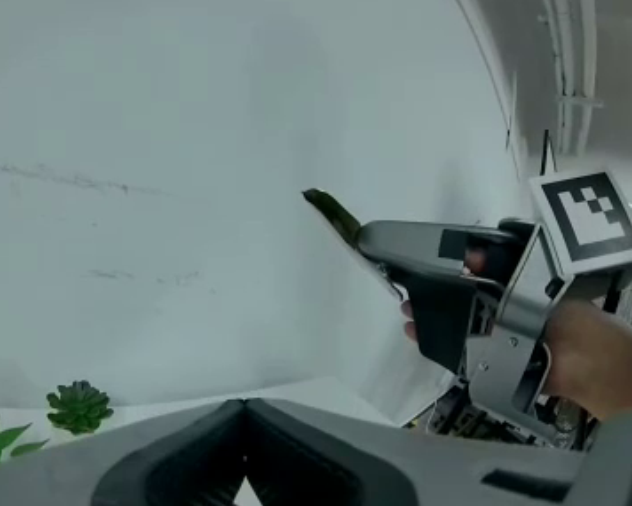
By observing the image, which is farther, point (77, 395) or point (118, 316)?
point (118, 316)

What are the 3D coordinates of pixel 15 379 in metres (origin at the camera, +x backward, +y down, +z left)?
(-0.195, 0.177, 0.402)

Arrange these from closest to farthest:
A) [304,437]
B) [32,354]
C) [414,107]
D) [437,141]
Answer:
[304,437]
[32,354]
[414,107]
[437,141]

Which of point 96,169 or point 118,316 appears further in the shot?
point 118,316

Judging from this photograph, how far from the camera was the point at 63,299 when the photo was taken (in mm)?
243

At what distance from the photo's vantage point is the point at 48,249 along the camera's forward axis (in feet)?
0.73

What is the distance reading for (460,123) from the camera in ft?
3.27

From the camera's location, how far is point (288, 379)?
610 mm

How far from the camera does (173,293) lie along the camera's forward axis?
0.36 m

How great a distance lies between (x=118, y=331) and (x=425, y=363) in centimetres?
156.9

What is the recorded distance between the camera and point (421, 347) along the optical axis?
23.3cm

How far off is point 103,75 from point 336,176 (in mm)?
436

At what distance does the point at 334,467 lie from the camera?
6.2 centimetres

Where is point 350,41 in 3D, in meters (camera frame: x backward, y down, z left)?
(-0.501, -0.437, -0.095)

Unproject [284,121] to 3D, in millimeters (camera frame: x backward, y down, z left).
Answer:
(-433, -223, 44)

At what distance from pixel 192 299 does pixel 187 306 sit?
0.047 feet

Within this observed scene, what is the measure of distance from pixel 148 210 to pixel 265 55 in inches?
12.15

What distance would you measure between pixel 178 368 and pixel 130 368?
85 mm

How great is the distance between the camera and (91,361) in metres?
0.28

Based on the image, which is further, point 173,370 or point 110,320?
point 173,370

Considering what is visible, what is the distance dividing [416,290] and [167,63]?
0.39 m

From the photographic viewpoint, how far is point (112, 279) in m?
0.29

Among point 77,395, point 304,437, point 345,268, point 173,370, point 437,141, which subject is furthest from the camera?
point 437,141
